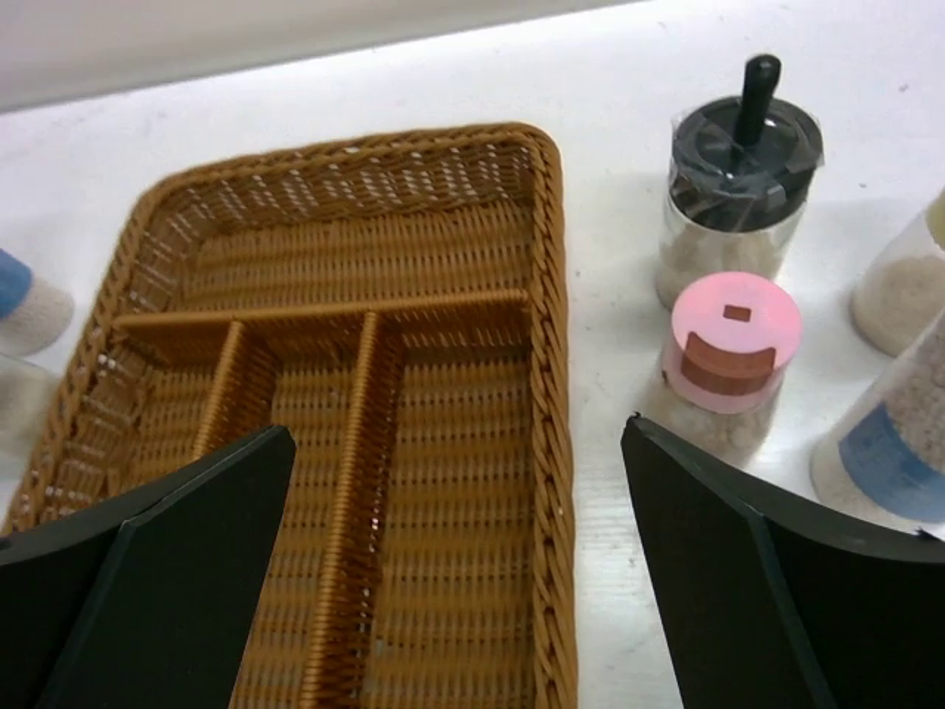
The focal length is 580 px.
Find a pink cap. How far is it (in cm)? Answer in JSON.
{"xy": [733, 343], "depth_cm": 21.4}
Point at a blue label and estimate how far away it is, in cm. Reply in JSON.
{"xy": [880, 464], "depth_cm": 21.9}
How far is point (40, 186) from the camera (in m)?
0.539
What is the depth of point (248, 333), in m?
0.336
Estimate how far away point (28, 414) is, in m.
0.346
